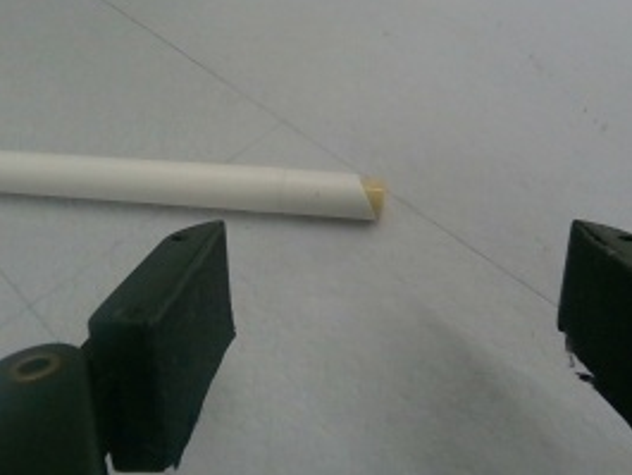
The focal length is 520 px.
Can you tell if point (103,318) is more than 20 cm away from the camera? No.
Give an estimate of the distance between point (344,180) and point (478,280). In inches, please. 1.8
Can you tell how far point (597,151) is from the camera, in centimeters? 16.6
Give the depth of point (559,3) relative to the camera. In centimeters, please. 21.2
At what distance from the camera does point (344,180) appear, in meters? 0.147
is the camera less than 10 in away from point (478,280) Yes.
